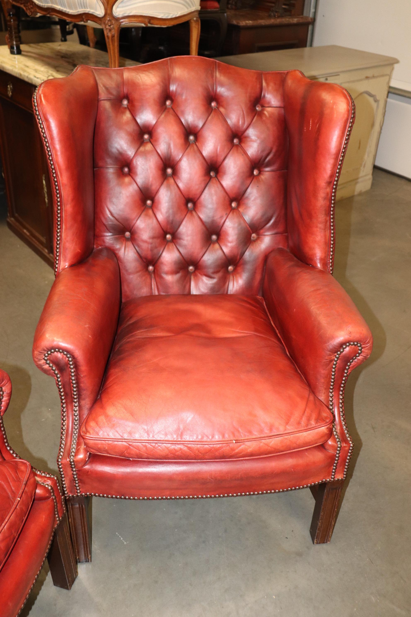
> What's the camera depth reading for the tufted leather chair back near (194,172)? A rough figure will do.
Looks like 2.3 m.
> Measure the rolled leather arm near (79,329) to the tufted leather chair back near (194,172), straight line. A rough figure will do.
About 0.6 m, straight-line.
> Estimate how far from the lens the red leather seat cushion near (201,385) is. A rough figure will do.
1.9 m.
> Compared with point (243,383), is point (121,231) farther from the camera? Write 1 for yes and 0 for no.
1
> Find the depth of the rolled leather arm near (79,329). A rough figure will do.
1.9 m, roughly.
